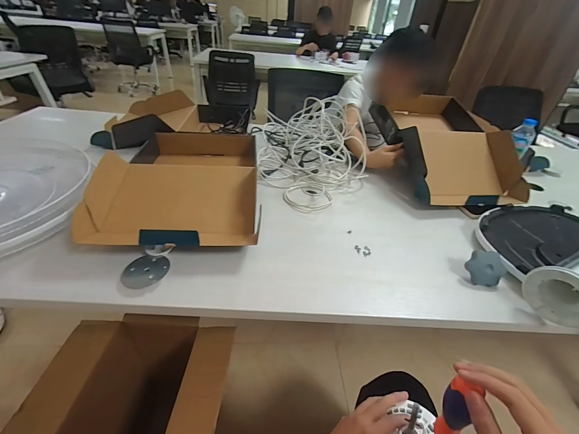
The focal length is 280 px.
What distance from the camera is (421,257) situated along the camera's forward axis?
25.07 inches

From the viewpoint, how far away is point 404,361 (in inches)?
46.63

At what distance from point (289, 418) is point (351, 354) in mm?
370

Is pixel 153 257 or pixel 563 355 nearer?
pixel 153 257

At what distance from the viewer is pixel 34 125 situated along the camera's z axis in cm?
131.0

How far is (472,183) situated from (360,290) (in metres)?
0.744

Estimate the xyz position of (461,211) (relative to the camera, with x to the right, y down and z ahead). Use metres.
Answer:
(0.508, -0.015, 0.813)

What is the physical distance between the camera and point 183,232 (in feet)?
1.769

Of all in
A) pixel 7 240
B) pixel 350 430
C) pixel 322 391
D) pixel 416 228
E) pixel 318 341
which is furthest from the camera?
pixel 318 341

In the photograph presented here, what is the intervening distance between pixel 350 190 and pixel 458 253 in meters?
0.357

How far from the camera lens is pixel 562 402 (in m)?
1.075

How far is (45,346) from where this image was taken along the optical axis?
46.97 inches

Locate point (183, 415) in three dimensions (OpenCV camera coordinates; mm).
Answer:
(-218, 413, 569)

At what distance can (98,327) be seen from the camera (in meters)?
0.734

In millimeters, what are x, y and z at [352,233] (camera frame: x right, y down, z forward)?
(158, 42, 695)

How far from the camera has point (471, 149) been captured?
1.005 meters

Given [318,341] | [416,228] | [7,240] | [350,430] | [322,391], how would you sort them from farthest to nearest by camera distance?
[318,341] → [322,391] → [416,228] → [7,240] → [350,430]

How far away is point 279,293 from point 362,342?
880 mm

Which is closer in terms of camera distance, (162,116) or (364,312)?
(364,312)

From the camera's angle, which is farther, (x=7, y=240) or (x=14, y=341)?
(x=14, y=341)

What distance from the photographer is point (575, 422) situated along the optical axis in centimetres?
104.6

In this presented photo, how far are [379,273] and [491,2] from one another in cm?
224.8

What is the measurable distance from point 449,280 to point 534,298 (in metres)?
0.142
